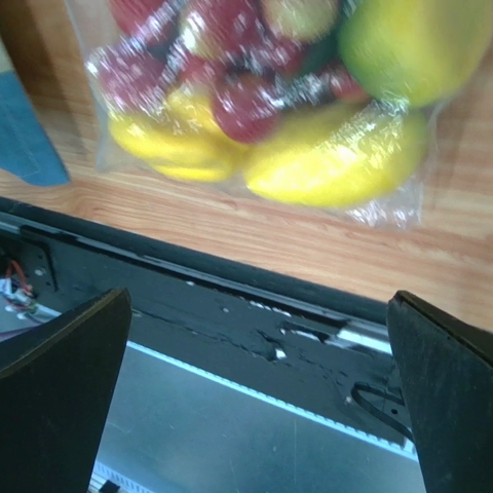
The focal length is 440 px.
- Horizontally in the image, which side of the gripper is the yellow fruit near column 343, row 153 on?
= right
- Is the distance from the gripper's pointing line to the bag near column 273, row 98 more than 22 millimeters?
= no
